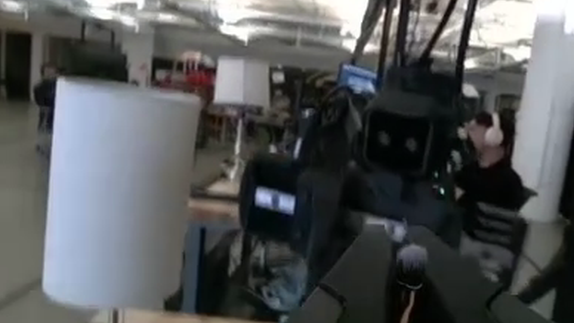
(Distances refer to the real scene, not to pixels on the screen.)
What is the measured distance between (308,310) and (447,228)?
9.44 inches

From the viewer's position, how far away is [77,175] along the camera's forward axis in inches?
21.91

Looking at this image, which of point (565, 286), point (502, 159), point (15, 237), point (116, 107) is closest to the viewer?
point (116, 107)

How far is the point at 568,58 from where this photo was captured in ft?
14.79

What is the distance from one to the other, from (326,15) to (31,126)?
3.42 m

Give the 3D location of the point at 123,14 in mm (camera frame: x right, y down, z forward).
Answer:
(-1715, -1566, 5406)

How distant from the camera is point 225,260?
2543 millimetres

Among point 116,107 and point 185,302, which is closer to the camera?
point 116,107

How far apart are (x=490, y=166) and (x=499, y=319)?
263.1 cm

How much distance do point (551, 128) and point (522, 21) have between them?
3.808ft

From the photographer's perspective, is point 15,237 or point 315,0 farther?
point 315,0

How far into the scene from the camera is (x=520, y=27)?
4765mm

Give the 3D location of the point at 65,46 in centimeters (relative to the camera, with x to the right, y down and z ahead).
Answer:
(-232.1, -121.5, 545.9)

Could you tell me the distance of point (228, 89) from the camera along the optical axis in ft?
8.41

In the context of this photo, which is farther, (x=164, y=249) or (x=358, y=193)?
(x=164, y=249)

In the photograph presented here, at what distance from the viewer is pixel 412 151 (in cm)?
31.1

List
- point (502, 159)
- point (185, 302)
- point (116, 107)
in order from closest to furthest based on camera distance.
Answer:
point (116, 107) → point (185, 302) → point (502, 159)

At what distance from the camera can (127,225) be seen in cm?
56.7

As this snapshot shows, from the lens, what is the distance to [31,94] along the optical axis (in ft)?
18.12

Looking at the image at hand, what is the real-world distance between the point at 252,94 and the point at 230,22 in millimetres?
3054

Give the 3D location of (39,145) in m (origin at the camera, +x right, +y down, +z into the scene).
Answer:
(-2.716, -0.166, 5.706)

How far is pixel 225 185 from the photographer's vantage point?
7.382ft

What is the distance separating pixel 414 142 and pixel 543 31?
518.1cm
